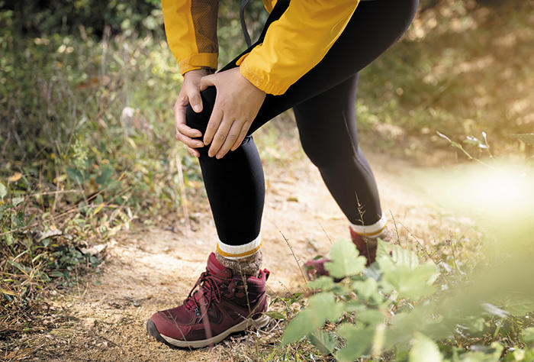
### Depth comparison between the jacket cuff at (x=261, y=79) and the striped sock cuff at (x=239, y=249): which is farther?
The striped sock cuff

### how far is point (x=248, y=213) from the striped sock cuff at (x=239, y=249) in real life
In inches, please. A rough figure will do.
3 in

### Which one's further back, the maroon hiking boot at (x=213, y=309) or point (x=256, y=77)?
The maroon hiking boot at (x=213, y=309)

